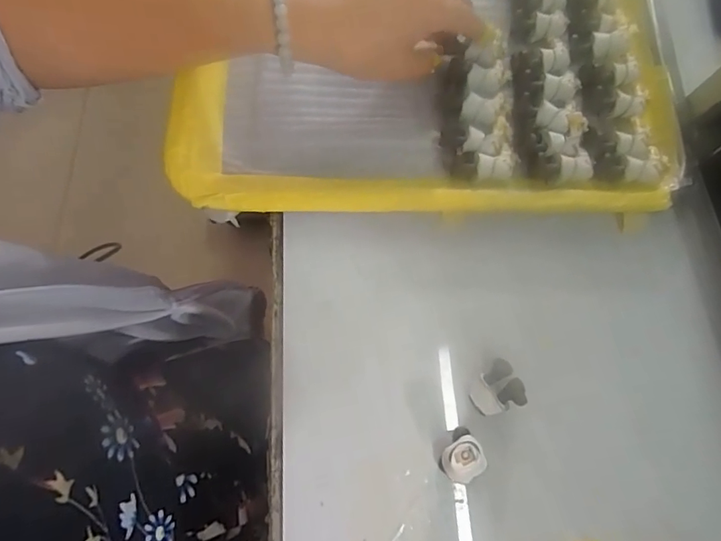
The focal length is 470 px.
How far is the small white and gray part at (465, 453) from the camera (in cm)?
25.8
